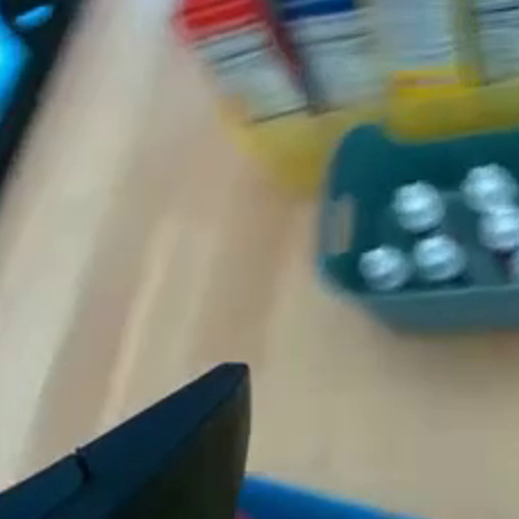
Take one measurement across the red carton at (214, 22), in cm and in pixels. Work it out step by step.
Actual span ≈ 4.7 cm
Opposite edges: (180, 29), (272, 13)
Apparent span = sqrt((272 - 180)^2 + (29 - 13)^2) = 93 px
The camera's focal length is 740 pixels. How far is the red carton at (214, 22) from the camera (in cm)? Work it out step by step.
Distance = focal length * actual span / apparent span = 740 * 4.7 / 93 = 37.4 cm
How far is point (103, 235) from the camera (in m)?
0.483
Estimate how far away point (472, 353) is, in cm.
36.0
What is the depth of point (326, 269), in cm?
33.9
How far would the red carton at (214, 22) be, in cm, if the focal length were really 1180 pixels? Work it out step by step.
Distance = focal length * actual span / apparent span = 1180 * 4.7 / 93 = 59.6 cm
